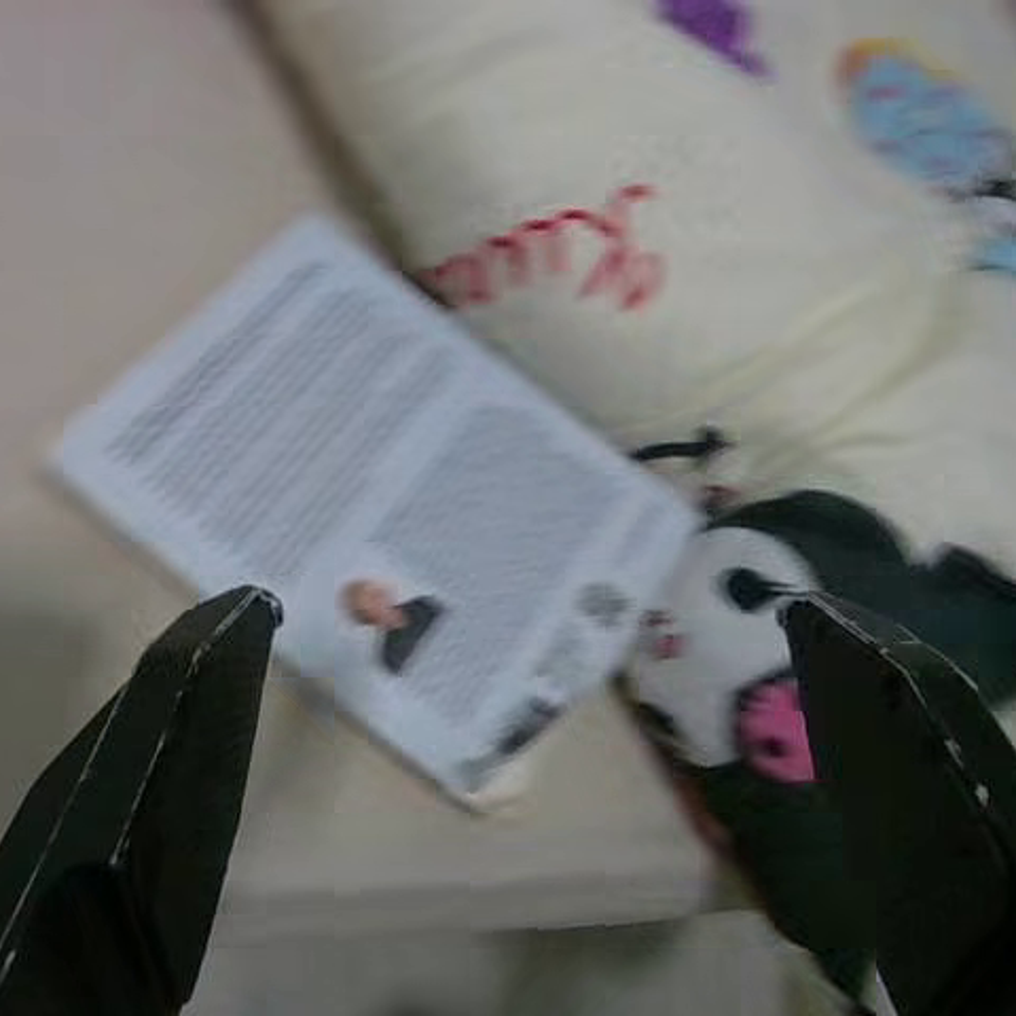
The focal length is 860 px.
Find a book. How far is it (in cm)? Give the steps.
Position in the image: (322, 445)
Edge pixels: (168, 339), (603, 680)
Span in pixels = √((603 - 168)² + (680 - 339)²) = 553 px
Actual span ≈ 19.9 cm
Distance = focal length × actual span / span in pixels = 860 × 19.9 / 553 = 30.9 cm
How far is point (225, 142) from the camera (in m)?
0.351
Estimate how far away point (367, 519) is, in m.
0.309
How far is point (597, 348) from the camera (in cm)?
33.1
